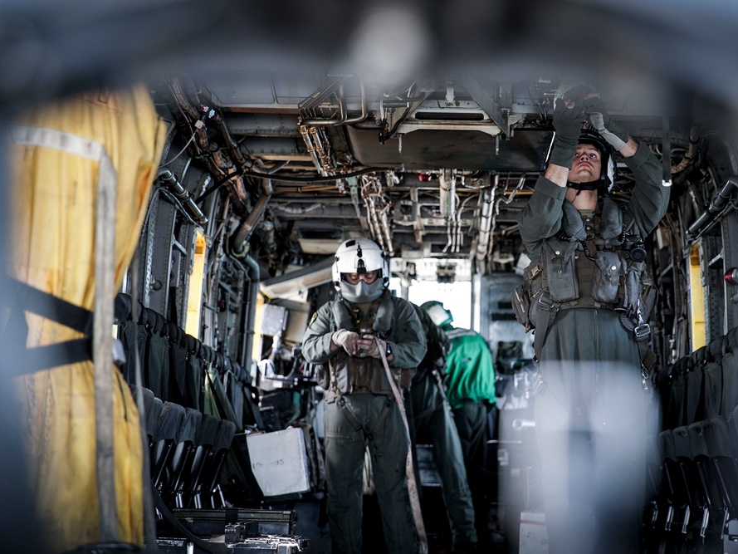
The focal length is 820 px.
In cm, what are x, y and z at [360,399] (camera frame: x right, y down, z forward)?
(-6, 92, 613)

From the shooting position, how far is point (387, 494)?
595cm

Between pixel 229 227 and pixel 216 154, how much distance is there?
1816 millimetres

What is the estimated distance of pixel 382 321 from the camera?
643 cm

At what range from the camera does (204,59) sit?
6.57 feet

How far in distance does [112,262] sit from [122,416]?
0.41 m

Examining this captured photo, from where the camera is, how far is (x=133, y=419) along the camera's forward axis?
2.17m

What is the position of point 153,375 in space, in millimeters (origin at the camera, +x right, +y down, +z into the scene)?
(-1428, 651, 5486)

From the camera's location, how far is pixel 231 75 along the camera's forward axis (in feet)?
7.51

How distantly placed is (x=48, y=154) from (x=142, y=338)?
3.45 meters

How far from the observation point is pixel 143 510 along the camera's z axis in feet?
7.11

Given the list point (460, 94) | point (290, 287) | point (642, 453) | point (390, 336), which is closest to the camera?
point (642, 453)

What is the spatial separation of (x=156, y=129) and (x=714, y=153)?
481cm

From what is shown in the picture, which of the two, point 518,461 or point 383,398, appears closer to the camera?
point 383,398

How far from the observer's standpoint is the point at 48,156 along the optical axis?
205 centimetres

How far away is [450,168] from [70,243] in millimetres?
4778

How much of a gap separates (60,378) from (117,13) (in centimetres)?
88

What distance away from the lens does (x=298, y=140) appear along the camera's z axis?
7.12 m

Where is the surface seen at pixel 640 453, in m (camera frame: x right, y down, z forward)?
(1.35, 0.87, 4.04)

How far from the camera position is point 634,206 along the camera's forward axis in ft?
14.5

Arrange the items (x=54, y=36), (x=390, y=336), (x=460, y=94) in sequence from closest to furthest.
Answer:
(x=54, y=36) < (x=460, y=94) < (x=390, y=336)

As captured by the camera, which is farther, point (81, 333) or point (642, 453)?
point (642, 453)

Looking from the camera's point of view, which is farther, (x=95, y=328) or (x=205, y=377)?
(x=205, y=377)
